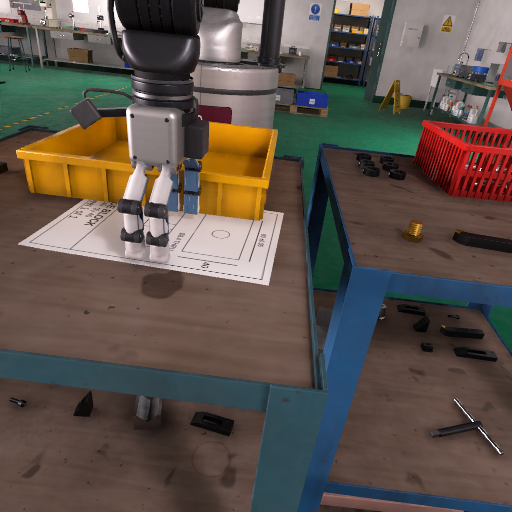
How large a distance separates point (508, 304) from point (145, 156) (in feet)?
1.575

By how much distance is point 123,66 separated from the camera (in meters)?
9.021

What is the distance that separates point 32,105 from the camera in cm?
558.0

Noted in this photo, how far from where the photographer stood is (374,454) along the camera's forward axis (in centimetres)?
79.4

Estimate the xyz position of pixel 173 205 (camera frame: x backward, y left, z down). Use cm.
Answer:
(-55.8, 11.5, -7.0)

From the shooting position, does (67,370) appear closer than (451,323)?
Yes

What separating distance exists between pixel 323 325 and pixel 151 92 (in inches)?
34.07

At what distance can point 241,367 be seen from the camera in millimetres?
335

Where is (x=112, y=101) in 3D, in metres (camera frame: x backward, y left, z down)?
(-6.391, 2.283, -2.459)

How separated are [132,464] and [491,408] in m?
0.791

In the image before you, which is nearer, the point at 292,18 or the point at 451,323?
the point at 451,323

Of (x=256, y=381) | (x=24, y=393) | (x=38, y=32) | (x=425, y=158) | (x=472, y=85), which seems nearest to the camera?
(x=256, y=381)

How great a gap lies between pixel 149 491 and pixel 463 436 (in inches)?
25.35

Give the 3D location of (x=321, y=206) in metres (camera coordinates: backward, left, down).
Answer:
(-1.151, -0.188, -0.142)

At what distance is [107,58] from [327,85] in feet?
19.634

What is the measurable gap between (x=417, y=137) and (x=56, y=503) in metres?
6.680

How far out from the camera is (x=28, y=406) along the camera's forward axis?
778 mm

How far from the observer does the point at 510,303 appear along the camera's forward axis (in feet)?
1.691

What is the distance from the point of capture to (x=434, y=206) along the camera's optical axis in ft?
2.468

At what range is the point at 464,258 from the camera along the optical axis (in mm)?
575

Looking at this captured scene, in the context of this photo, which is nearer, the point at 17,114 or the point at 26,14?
the point at 17,114

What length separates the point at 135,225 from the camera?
0.423 meters

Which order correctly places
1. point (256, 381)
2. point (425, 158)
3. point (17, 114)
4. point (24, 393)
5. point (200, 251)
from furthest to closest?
point (17, 114) > point (425, 158) > point (24, 393) > point (200, 251) > point (256, 381)
